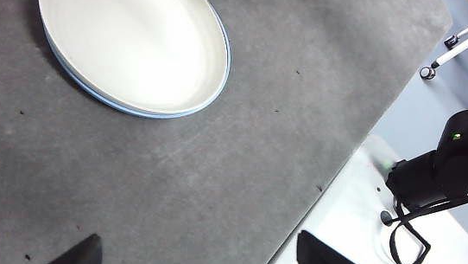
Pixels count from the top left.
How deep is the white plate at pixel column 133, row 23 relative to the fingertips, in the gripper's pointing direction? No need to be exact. 0.35 m
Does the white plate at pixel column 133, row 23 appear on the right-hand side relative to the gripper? no
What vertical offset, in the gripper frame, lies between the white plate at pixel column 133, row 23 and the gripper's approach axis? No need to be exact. 0.05 m up
